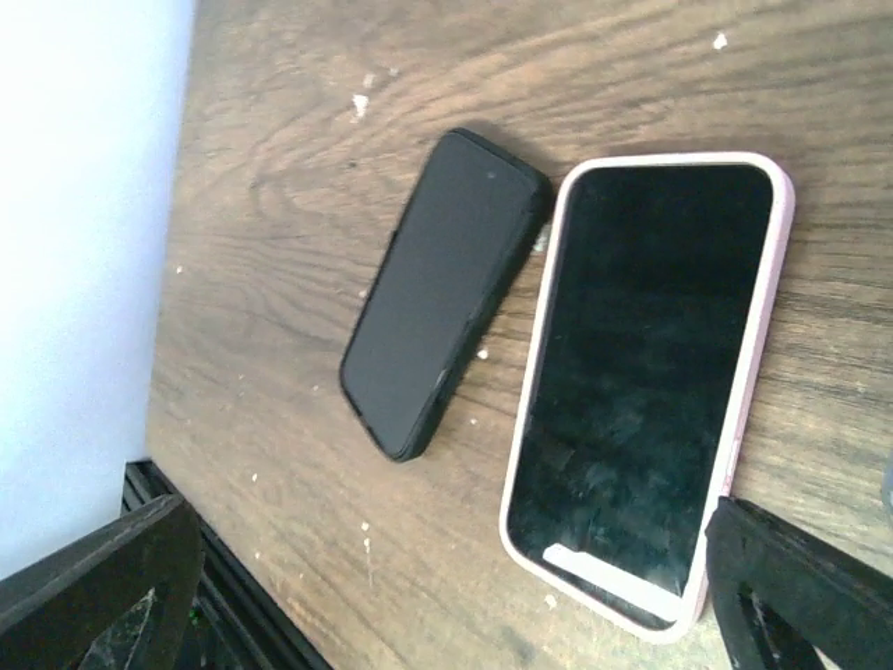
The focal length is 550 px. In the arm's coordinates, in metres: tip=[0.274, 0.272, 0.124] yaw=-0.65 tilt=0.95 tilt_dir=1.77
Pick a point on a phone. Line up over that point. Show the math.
Phone: pixel (664, 257)
Going straight down, the gripper lands at: (693, 479)
Offset right in the picture ~ -0.005 m
Offset up in the picture ~ 0.069 m
Picture right, in the arm's axes = (cos(yaw), sin(yaw)) = (cos(-0.65), sin(-0.65)) = (0.796, -0.605)
Picture up, in the arm's axes = (-sin(yaw), cos(yaw)) = (0.605, 0.796)
Move = offset right * picture right + offset up * picture up = -0.005 * (0.796, -0.605) + 0.069 * (0.605, 0.796) = (0.038, 0.058) m
New position = tip + move = (0.274, 0.272) + (0.038, 0.058) = (0.312, 0.330) m
Distance to move = sqrt(0.038**2 + 0.058**2) = 0.069 m
Lined up before moving (within 0.02 m)? 0.069 >= 0.02, so no
